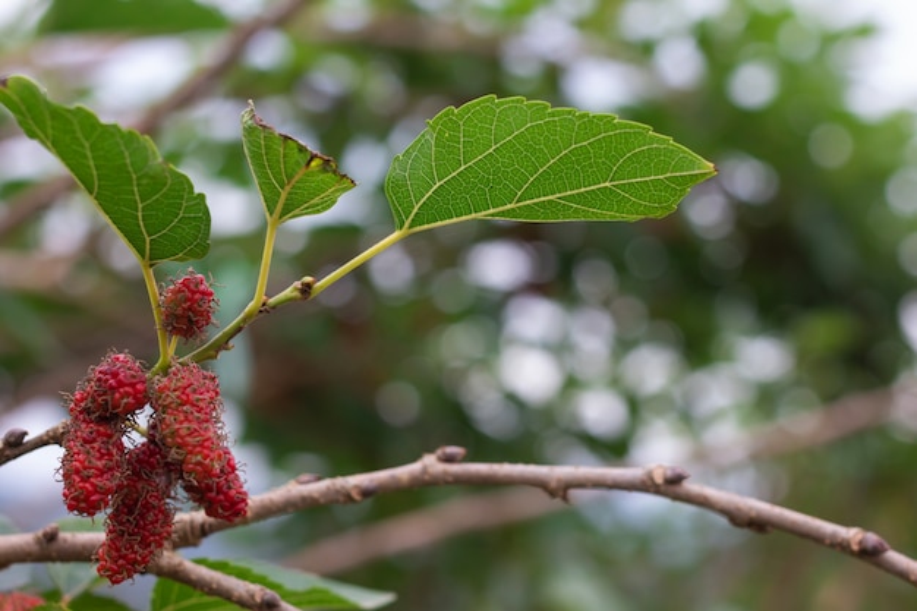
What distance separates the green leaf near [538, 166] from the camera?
29.6 cm or so.

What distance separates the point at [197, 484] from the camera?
28.4 cm or so.

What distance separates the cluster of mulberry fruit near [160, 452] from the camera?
29.0 cm or so.

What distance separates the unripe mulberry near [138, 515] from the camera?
28.2 cm or so.

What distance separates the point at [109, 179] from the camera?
27.5 cm or so.

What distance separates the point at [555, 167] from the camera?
29.5 cm or so.

